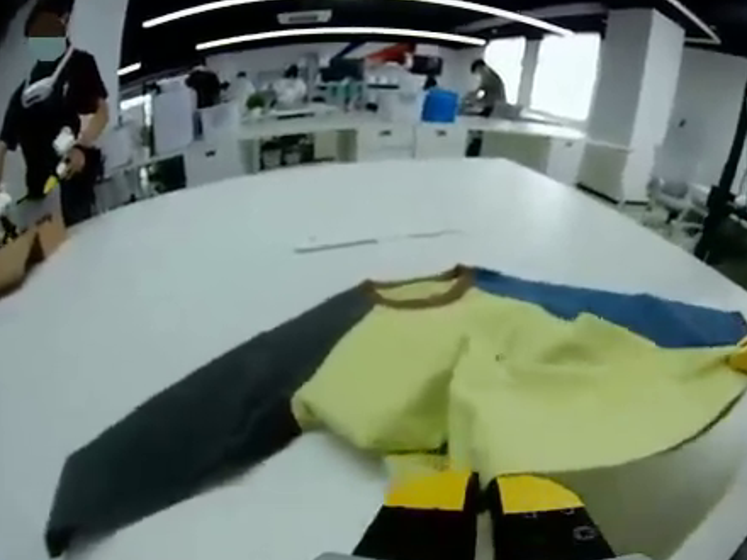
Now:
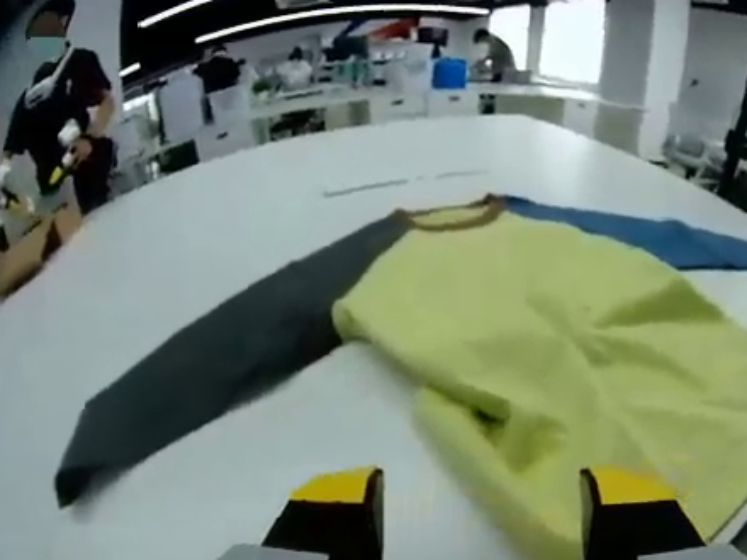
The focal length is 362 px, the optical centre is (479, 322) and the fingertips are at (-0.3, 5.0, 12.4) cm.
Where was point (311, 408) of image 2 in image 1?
[275, 495]
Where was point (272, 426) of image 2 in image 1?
[240, 510]
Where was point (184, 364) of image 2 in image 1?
[157, 433]
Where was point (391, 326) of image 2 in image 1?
[351, 414]
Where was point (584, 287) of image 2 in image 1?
[544, 375]
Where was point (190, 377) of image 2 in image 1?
[164, 450]
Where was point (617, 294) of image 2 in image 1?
[574, 383]
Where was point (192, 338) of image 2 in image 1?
[167, 405]
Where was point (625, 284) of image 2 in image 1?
[584, 371]
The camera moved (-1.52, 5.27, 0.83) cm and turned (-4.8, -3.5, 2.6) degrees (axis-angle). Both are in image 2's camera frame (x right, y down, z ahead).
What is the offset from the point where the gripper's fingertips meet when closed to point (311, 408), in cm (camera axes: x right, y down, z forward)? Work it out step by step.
Match in image 1: (275, 495)
Lens distortion: too large to triangulate
Depth by eye ≈ 20.8 cm
Right of the camera ≈ -10.7 cm
Down from the camera ≈ 5.4 cm
Offset = (right, down, depth) − fingertips = (-10.7, 5.4, 20.8) − (-0.3, 5.0, 12.4) = (-10.4, 0.4, 8.4) cm
Would the fingertips close on that exact spot? no
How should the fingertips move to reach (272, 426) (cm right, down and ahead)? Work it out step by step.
Match in image 1: (240, 510)
Lens distortion: too large to triangulate
Depth by eye ≈ 19.4 cm
Right of the camera ≈ -13.0 cm
Down from the camera ≈ 6.5 cm
Offset = (right, down, depth) − fingertips = (-13.0, 6.5, 19.4) − (-0.3, 5.0, 12.4) = (-12.7, 1.5, 7.0) cm
Would the fingertips close on that exact spot? no
